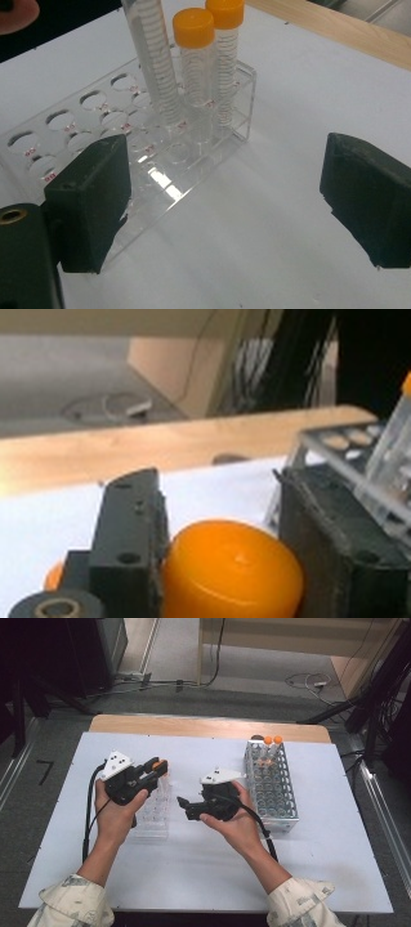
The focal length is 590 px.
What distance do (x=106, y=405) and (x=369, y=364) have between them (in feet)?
3.198

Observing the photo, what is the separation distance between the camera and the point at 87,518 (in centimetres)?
36.5

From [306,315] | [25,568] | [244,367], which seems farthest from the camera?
[244,367]

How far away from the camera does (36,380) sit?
7.017 ft

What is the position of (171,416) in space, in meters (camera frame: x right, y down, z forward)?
(-0.126, -0.167, 2.138)

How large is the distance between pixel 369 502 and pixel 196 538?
269mm

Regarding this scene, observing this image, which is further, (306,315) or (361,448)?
(306,315)

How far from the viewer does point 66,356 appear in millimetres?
2409

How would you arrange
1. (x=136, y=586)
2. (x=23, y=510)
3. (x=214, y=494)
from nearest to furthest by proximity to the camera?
(x=136, y=586)
(x=23, y=510)
(x=214, y=494)

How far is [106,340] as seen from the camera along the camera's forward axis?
2.661 meters

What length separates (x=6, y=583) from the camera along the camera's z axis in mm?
299

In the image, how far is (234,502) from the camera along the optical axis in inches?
16.73

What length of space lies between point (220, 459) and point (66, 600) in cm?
44.7

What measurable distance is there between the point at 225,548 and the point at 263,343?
6.142 ft

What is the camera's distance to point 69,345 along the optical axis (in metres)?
2.512

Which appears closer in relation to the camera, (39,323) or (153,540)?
(153,540)

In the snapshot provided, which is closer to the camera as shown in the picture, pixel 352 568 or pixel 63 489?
pixel 352 568

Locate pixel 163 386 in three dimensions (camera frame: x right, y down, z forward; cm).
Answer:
(-16.1, -28.5, 222.6)

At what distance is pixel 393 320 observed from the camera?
4.626ft

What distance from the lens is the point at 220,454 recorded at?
53.0cm

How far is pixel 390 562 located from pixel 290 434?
531mm

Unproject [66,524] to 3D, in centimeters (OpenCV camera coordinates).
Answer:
(-8.6, 3.8, 35.6)
